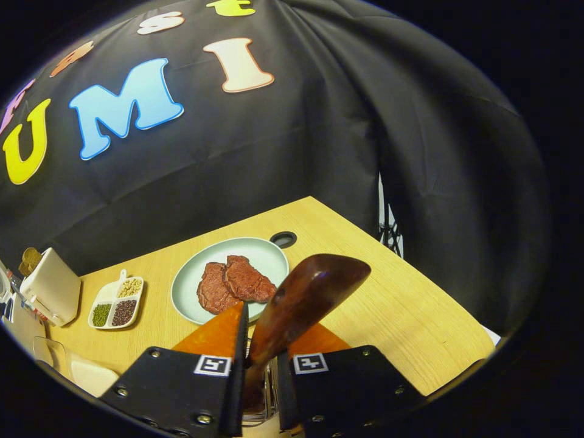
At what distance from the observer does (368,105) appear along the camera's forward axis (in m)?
0.49

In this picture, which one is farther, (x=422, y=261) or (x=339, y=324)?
(x=422, y=261)

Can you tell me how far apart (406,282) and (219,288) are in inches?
10.95

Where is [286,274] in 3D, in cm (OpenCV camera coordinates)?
(-0.5, 8.6, 26.0)

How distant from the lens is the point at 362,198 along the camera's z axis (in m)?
0.66

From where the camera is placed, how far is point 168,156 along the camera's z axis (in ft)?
1.43

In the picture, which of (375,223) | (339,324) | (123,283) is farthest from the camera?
(375,223)

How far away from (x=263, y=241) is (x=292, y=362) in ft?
0.91

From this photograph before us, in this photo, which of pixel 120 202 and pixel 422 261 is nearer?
pixel 120 202

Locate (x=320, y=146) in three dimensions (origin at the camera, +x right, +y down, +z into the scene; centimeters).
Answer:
(10.0, -26.2, 58.5)

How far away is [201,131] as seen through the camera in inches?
17.84

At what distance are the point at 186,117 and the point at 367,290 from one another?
2.011 ft

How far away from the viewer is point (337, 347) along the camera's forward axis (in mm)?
80

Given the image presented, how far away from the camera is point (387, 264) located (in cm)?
27.4

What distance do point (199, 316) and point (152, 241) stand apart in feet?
1.33

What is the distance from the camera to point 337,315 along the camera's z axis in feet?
0.71

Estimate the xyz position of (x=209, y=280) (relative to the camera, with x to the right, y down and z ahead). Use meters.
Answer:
(-0.129, 0.113, 0.279)

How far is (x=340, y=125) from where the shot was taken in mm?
552

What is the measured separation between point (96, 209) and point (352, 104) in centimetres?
89.2

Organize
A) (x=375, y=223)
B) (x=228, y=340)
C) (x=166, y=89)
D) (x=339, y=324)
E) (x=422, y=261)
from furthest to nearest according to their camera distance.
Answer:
(x=375, y=223) → (x=422, y=261) → (x=166, y=89) → (x=339, y=324) → (x=228, y=340)

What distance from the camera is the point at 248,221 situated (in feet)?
1.54

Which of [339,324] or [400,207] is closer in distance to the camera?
[339,324]

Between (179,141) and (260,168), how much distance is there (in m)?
0.26
